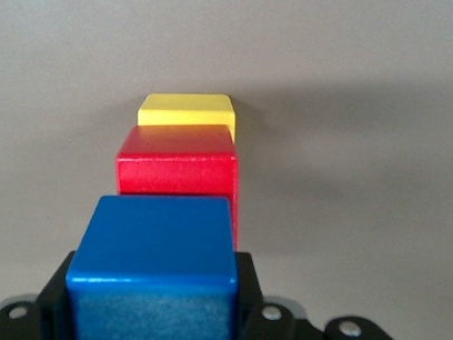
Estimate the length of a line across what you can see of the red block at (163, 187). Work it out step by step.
True size ~ 4.8 cm
Edge pixels: (118, 187), (237, 187)
Size in the image = 237 - 118 = 119 px
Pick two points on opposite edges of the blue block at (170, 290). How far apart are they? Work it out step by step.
True size ~ 4.7 cm
Edge pixels: (68, 290), (235, 290)
Size in the image = 235 - 68 = 167 px
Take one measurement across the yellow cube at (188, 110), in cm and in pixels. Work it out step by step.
True size ~ 5.0 cm
Edge pixels: (144, 103), (234, 118)
Size in the image = sqrt((234 - 144)**2 + (118 - 103)**2) = 91 px
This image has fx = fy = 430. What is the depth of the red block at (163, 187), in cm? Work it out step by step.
Distance = focal length * true size / size in the image = 430 * 4.8 / 119 = 17.3 cm
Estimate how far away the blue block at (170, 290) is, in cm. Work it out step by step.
Distance = focal length * true size / size in the image = 430 * 4.7 / 167 = 12.1 cm
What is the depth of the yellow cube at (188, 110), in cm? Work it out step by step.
Distance = focal length * true size / size in the image = 430 * 5.0 / 91 = 23.6 cm
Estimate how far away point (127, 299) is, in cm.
12.0
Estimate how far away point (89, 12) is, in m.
0.25
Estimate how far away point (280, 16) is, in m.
0.25
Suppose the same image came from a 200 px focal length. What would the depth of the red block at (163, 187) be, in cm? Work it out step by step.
Distance = focal length * true size / size in the image = 200 * 4.8 / 119 = 8.1 cm
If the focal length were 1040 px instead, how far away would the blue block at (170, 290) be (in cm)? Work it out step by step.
Distance = focal length * true size / size in the image = 1040 * 4.7 / 167 = 29.3 cm
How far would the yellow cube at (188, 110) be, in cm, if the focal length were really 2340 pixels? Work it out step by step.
Distance = focal length * true size / size in the image = 2340 * 5.0 / 91 = 128.6 cm
